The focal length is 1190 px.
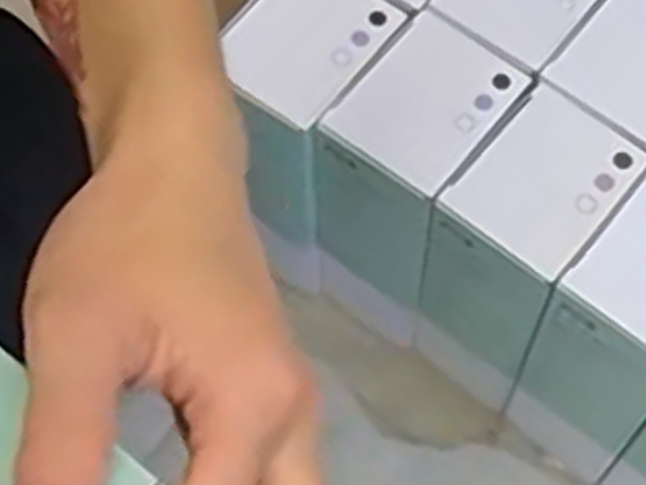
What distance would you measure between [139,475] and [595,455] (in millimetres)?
402

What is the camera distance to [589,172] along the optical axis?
1.688 feet

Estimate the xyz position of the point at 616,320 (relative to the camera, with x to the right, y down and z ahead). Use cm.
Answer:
(12.0, 3.2, 48.1)

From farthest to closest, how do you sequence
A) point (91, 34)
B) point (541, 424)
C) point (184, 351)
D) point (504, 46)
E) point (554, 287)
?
point (541, 424) > point (504, 46) > point (554, 287) > point (91, 34) > point (184, 351)

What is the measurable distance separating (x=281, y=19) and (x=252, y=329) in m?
0.271

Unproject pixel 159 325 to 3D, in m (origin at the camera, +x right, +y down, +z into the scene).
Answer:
(-0.040, 0.021, 0.302)

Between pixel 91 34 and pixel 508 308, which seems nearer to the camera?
pixel 91 34

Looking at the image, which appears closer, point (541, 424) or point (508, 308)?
point (508, 308)

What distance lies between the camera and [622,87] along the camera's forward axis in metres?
0.531

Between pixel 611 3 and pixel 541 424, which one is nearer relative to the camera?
pixel 611 3

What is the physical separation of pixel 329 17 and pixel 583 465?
281mm

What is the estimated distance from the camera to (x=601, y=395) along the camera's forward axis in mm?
546

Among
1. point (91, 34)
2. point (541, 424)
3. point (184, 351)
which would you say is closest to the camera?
point (184, 351)

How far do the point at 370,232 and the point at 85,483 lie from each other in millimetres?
312

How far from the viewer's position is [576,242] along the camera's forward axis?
0.500 metres

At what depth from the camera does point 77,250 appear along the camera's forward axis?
1.018 ft

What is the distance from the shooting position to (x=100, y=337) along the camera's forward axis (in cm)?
30.1

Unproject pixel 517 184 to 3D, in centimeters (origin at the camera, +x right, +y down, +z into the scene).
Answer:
(8.4, -2.5, 51.1)

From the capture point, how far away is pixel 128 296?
304 millimetres

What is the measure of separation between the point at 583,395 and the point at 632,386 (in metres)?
0.046

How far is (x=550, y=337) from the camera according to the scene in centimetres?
53.0

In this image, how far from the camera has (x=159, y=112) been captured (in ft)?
1.107

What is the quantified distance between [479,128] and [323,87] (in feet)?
0.245
